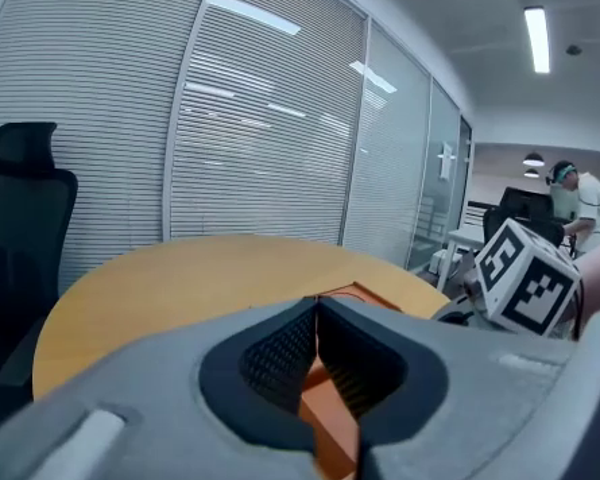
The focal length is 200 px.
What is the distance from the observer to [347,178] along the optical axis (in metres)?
1.319

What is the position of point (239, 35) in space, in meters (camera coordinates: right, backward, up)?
(-0.335, -0.677, 0.972)

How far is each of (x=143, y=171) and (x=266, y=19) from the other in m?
0.989

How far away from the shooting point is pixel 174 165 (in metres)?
0.791

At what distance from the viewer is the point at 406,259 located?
2.131 metres

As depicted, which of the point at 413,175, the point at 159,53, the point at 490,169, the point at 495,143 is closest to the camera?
the point at 159,53

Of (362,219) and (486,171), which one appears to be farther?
(486,171)

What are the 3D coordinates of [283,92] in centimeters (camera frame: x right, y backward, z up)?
(-10.4, -90.3, 77.6)

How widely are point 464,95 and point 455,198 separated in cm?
173.2

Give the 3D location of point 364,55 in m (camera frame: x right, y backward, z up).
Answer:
(0.446, -1.041, 1.312)

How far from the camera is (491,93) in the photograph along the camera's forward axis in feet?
6.997

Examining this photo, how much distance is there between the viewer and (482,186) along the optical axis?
3.035 m

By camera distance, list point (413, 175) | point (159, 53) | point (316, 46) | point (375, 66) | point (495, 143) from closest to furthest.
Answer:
point (159, 53), point (316, 46), point (375, 66), point (413, 175), point (495, 143)

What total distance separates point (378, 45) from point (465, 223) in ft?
12.266

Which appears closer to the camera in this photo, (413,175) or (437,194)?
(413,175)

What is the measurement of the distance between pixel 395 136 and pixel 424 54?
1201 mm

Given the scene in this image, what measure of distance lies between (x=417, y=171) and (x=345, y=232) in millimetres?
1105

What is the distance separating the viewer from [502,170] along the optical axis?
2677 millimetres

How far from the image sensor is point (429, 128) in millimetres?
1706

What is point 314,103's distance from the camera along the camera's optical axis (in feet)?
3.315

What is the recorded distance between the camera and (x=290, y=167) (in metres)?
1.082

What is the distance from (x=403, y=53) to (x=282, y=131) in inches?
60.62

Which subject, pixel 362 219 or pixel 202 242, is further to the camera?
pixel 362 219
